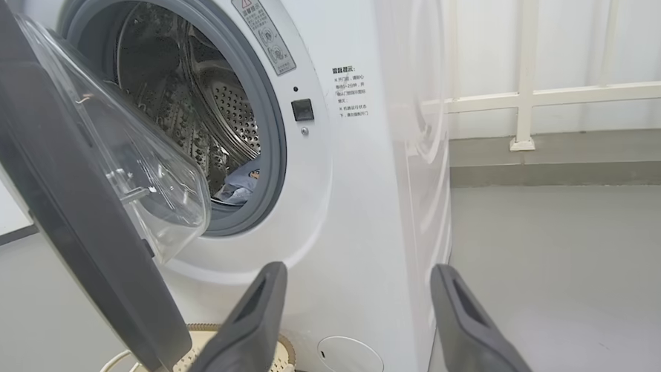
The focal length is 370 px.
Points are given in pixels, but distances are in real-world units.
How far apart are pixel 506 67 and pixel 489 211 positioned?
417 mm

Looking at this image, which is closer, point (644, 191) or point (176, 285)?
point (176, 285)

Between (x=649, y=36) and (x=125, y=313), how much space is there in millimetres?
1238

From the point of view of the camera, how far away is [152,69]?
642mm

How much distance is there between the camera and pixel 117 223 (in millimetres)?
219

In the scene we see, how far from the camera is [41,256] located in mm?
1319

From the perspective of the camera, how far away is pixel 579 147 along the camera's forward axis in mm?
1002

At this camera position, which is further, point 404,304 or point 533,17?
point 533,17

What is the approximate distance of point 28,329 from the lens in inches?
35.90

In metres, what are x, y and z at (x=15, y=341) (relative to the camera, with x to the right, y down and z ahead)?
(-0.780, 0.383, 0.870)

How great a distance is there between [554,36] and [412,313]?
91.3 centimetres

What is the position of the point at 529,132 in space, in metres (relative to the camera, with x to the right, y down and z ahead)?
(0.573, -0.154, 1.023)

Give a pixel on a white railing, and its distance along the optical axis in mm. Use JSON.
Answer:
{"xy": [615, 88], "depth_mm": 912}

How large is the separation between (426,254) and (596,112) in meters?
0.895

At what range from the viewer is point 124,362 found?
550mm

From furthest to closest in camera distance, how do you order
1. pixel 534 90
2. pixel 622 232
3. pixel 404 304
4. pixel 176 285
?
1. pixel 534 90
2. pixel 622 232
3. pixel 176 285
4. pixel 404 304

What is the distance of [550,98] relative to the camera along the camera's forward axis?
97.7 cm

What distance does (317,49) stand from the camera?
0.334 m
